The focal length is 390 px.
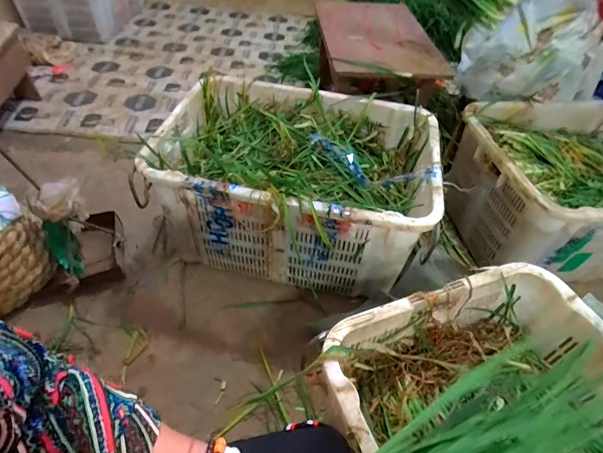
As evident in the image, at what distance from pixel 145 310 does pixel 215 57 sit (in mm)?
1790

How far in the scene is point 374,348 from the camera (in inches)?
26.85

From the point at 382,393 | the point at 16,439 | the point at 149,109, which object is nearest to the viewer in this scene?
the point at 16,439

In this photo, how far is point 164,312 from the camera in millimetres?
1058

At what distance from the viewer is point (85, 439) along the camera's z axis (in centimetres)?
30.6

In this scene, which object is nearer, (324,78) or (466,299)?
(466,299)

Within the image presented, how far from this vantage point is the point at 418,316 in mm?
685

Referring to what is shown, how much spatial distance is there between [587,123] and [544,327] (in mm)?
934

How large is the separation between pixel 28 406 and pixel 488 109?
129.7 cm

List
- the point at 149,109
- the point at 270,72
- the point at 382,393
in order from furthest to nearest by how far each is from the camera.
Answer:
the point at 270,72 > the point at 149,109 > the point at 382,393

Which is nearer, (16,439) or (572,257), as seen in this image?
(16,439)

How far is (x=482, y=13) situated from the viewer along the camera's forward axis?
1193mm

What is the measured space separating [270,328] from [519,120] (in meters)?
1.009

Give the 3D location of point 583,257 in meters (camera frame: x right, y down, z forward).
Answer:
(0.753, 0.083, 1.050)

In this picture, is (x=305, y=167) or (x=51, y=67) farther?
(x=51, y=67)

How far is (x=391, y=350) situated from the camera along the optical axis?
70.0 cm

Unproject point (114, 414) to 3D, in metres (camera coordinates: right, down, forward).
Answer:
(-0.154, 0.155, 0.324)

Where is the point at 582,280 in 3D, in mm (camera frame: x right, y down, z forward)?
(856, 164, 1196)

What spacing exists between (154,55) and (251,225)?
78.09 inches

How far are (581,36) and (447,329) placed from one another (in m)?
1.087

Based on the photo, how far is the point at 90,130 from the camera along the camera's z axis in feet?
5.549

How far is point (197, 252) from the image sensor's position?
43.84 inches

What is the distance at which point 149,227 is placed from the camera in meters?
1.339
